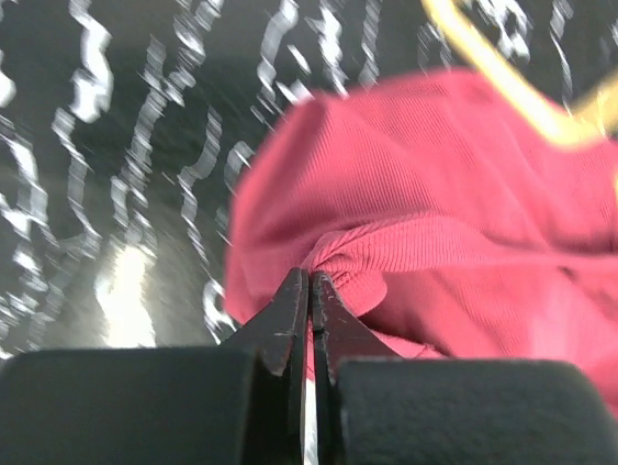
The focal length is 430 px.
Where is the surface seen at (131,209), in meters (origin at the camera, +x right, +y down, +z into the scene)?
(-0.093, -0.012, 0.226)

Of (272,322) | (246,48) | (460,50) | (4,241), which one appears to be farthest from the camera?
(460,50)

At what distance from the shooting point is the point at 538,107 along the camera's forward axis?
0.895ft

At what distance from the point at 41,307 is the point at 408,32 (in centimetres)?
25.7

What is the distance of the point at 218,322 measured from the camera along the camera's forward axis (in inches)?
9.19

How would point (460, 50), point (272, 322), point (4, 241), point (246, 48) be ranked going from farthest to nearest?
1. point (460, 50)
2. point (246, 48)
3. point (4, 241)
4. point (272, 322)

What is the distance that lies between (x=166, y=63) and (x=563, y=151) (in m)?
0.247

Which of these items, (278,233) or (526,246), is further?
(526,246)

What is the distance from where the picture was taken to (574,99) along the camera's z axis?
280mm

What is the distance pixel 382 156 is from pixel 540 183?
11.0 centimetres

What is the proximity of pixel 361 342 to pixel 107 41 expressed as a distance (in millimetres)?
222

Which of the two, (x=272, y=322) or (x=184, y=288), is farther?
(x=184, y=288)

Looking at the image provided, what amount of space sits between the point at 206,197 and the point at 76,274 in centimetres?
7.7

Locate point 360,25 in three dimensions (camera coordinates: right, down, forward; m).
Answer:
(0.031, -0.123, 0.253)

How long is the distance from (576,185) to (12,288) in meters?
0.329

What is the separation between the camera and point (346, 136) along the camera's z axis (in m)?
0.221

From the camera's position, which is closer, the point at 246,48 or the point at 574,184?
the point at 246,48

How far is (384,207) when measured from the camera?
22.2 cm

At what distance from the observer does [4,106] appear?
0.216 metres

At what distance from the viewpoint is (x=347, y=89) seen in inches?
9.83

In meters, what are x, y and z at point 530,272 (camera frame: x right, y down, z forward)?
(0.133, 0.024, 0.253)

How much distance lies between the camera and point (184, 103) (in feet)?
0.763

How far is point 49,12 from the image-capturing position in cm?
22.1
